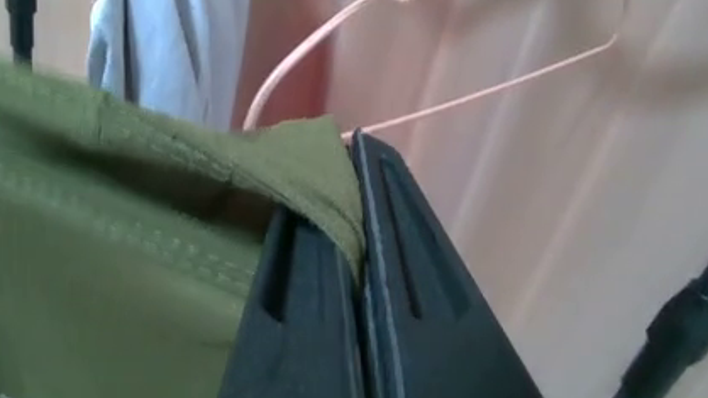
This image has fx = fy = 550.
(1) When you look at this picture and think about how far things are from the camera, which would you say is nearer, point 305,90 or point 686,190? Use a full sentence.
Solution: Comparing point 305,90 and point 686,190, the smaller distance from the camera belongs to point 686,190.
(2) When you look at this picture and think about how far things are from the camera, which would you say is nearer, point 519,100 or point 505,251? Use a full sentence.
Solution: Comparing point 519,100 and point 505,251, the smaller distance from the camera belongs to point 519,100.
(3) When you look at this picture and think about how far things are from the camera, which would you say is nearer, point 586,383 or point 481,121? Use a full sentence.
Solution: Comparing point 586,383 and point 481,121, the smaller distance from the camera belongs to point 481,121.
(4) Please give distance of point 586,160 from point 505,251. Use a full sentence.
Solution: As the crow flies, point 586,160 to point 505,251 is 14.2 centimetres.
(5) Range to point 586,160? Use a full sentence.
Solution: Seen from the camera, point 586,160 lies at a depth of 58.0 centimetres.
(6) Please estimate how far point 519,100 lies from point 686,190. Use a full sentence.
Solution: A string stretched from point 519,100 to point 686,190 would measure 18.1 centimetres.
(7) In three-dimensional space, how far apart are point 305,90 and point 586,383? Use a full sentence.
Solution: The Euclidean distance from point 305,90 to point 586,383 measures 49.4 centimetres.
